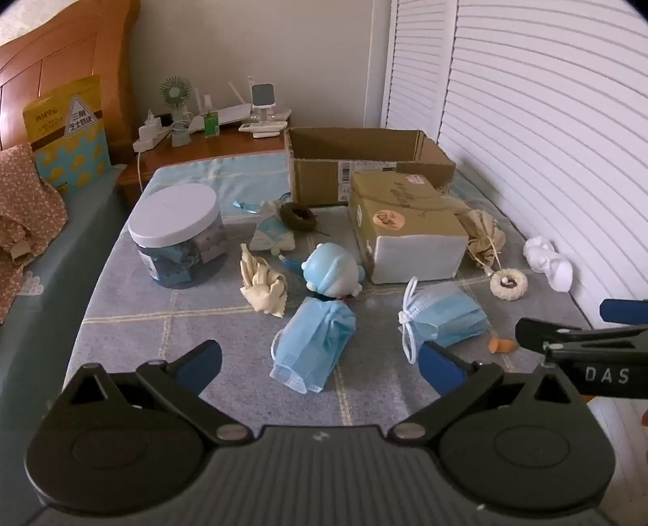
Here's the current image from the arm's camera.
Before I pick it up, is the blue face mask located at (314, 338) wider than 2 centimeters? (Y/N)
Y.
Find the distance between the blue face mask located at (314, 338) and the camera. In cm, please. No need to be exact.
21 centimeters.
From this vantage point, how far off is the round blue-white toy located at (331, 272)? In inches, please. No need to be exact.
10 inches.
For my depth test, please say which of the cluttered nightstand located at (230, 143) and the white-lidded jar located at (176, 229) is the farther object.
The cluttered nightstand.
